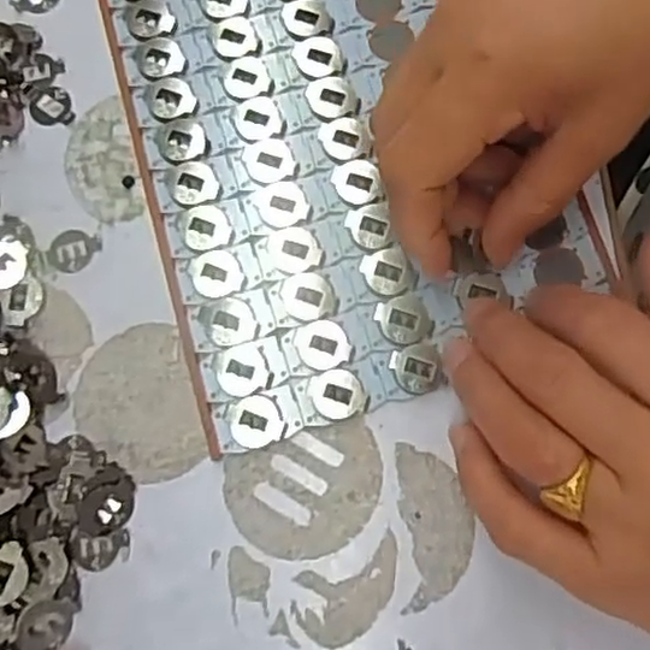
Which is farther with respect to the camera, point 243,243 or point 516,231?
point 243,243

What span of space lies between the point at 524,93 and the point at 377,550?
16.0 centimetres

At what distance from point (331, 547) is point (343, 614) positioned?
0.070 ft

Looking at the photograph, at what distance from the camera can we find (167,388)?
0.293 m

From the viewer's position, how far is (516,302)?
0.285 meters

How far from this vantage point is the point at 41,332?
0.981 ft

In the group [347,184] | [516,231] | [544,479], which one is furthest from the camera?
[347,184]

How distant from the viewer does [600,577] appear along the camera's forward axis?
9.23 inches

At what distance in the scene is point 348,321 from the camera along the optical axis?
0.289 metres

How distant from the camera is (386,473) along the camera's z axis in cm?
28.4

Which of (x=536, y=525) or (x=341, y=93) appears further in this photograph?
(x=341, y=93)

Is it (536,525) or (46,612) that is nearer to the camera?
(536,525)

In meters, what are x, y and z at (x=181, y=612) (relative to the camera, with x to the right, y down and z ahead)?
(-0.047, 0.094, 0.283)

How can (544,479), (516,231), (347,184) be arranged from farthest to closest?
(347,184), (516,231), (544,479)

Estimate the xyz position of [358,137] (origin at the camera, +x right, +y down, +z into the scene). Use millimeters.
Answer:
(13, -72, 295)

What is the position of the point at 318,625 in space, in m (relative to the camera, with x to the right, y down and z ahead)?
(-0.001, 0.098, 0.278)

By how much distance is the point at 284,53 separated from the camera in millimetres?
305

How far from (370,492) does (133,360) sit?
0.320ft

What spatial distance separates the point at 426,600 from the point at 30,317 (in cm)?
17.1

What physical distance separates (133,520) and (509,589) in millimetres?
130

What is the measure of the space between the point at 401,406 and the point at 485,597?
0.068m

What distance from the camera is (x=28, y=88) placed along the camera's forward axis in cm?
31.3

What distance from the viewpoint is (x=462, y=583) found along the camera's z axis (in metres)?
0.275
